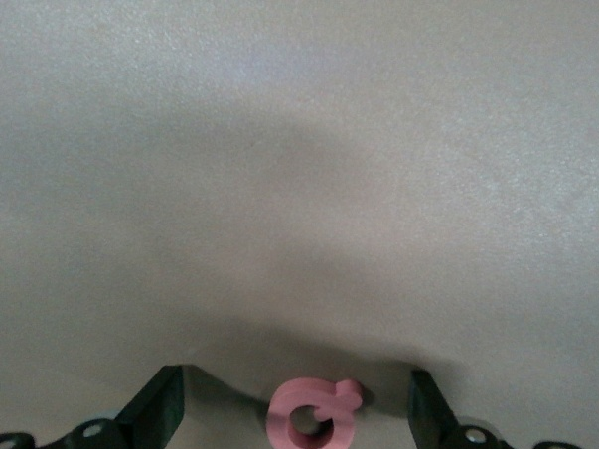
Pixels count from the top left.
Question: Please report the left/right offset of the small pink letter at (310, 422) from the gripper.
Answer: Seen from the wrist camera, the small pink letter at (310, 422) is offset from the fingertips by 0.6 cm right.

